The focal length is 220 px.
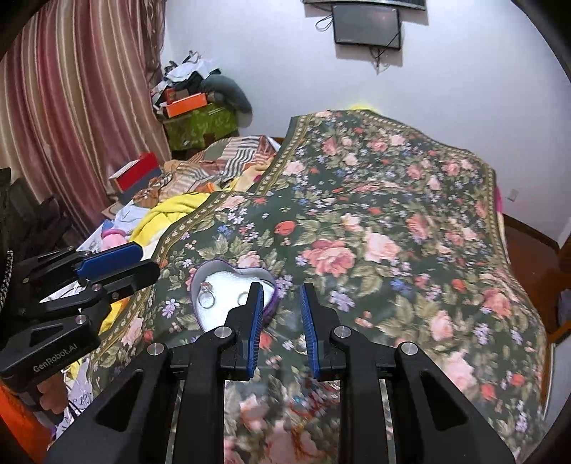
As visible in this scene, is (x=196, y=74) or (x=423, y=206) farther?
(x=196, y=74)

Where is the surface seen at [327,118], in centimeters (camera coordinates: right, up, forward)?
(15.9, 37.7, 62.7)

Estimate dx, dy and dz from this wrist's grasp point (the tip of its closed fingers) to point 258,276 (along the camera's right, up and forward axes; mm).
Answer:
(-24, -11, 124)

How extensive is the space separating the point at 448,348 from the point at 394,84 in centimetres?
141.2

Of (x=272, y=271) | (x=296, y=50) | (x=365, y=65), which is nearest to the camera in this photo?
(x=272, y=271)

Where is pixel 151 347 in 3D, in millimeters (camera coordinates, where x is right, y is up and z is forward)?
(-46, -41, 63)

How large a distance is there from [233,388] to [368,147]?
2.245 feet

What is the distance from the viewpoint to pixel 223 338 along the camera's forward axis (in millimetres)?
73

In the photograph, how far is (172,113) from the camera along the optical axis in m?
1.226

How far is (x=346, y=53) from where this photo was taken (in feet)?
3.148

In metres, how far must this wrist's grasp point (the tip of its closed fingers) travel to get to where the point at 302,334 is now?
0.124

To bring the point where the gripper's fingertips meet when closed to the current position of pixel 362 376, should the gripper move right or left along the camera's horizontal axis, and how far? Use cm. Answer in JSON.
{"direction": "right", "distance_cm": 2.5}

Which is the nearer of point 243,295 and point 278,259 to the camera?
point 243,295

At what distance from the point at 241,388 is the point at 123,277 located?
0.157m

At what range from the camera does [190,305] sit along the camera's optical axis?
0.837 ft

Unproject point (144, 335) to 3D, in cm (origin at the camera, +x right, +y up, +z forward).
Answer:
(-17.1, -12.7, 22.4)

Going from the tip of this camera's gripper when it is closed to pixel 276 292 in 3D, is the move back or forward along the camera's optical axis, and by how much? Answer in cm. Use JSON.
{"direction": "forward", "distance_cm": 10.6}

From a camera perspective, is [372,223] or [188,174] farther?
[188,174]

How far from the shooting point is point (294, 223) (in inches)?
12.14

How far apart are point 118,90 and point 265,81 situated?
3.842 feet

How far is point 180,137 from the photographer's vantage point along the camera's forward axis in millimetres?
1460

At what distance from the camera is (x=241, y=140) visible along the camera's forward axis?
1063 mm

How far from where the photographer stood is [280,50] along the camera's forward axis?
43.81 inches

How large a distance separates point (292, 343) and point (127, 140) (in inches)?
72.91

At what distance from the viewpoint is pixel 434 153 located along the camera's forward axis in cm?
53.0

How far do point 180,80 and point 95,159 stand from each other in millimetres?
853

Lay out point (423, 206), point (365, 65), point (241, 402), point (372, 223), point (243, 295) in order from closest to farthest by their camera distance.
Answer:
1. point (241, 402)
2. point (243, 295)
3. point (372, 223)
4. point (423, 206)
5. point (365, 65)
